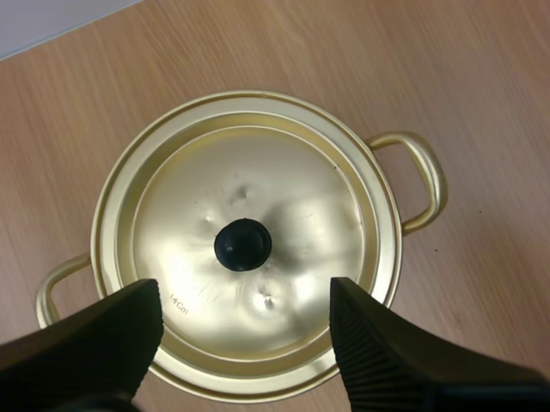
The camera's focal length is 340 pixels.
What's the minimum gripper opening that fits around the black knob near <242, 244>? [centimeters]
2.8 cm.
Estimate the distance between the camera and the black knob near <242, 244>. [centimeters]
15.9 cm.
